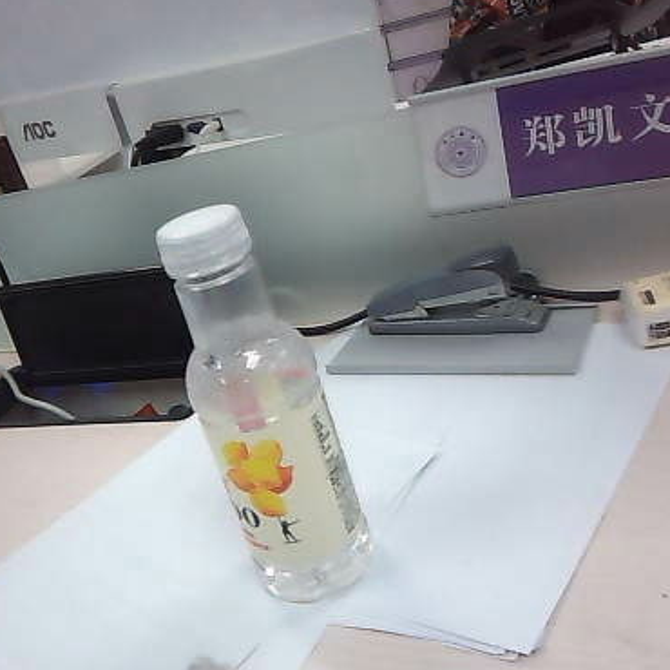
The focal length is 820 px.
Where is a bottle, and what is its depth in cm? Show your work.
Location: (252, 381)
Endpoints: (199, 211), (320, 596)
Size in pixels = √((320 − 199)² + (596 − 211)²) = 404 px
Actual size ≈ 20.2 cm
Depth = focal length × actual size ÷ size in pixels = 820 × 20.2 ÷ 404 = 41.0 cm
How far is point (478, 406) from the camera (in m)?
0.535
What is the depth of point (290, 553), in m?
0.409
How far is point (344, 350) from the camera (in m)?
0.650
